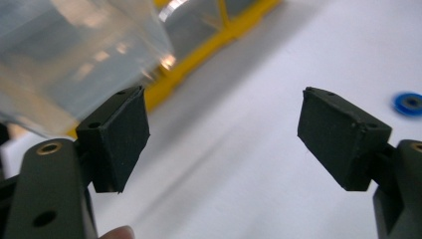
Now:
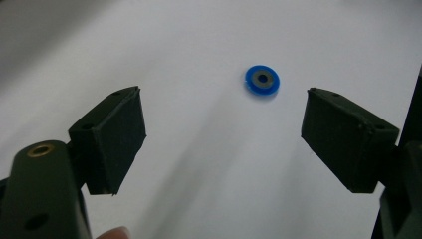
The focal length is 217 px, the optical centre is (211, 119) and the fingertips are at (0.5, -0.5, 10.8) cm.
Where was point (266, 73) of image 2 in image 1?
[416, 99]
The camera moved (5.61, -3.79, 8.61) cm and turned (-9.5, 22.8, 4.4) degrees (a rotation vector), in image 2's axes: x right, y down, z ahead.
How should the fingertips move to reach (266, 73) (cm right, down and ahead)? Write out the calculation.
Same point in image 1: (416, 99)
Lens distortion: small
Corrected for the turn = (416, 99) rotated by (9.5, -22.8, -4.4) degrees = (293, 61)
Disparity in x = 293 − 266 = 27 px
Pixels from centre = 293 − 211 = 82 px
Depth = (focal length × move right − pixels from centre × move ahead) ÷ disparity = (217 × 5.61 − 82 × 8.61) ÷ 27 = (1217.37 − 706.02) ÷ 27 = 511.35 ÷ 27 = 18.9 cm
Right of the camera = (x − centre x) × depth ÷ focal length = (266 − 211) × 18.9 ÷ 217 = 4.8 cm
Down from the camera = (y − centre y) × depth ÷ focal length = (73 − 119) × 18.9 ÷ 217 = -4.0 cm
From the fingertips = (right, down, depth) − fingertips = (4.8, -4.0, 18.9) − (0.5, -0.5, 10.8) = (4.3, -3.5, 8.1) cm
Between the fingers? no
